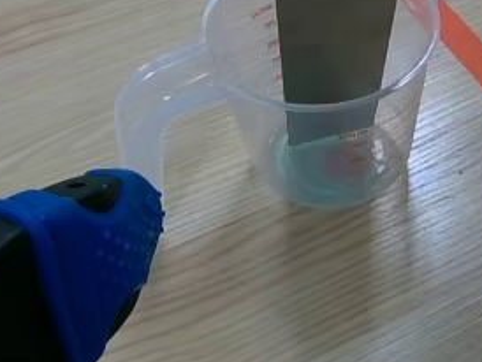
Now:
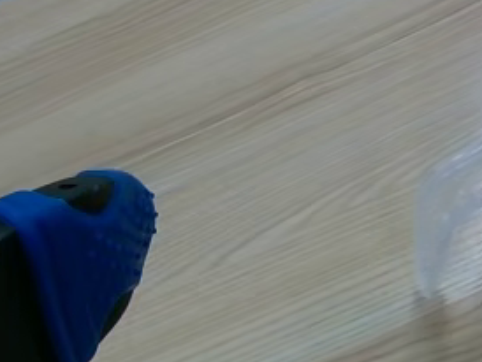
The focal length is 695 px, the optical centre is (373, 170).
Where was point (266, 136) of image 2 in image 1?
out of view
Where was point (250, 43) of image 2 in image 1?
out of view
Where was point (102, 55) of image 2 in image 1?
out of view
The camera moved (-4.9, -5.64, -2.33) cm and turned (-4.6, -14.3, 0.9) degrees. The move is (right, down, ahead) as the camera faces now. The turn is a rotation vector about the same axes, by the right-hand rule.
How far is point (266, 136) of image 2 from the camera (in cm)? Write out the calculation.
Same point in image 1: out of view, so can't triangulate
Depth by eye ~ 42.5 cm
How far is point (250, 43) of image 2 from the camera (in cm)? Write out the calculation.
Same point in image 1: out of view, so can't triangulate
Depth by eye ~ 47.2 cm
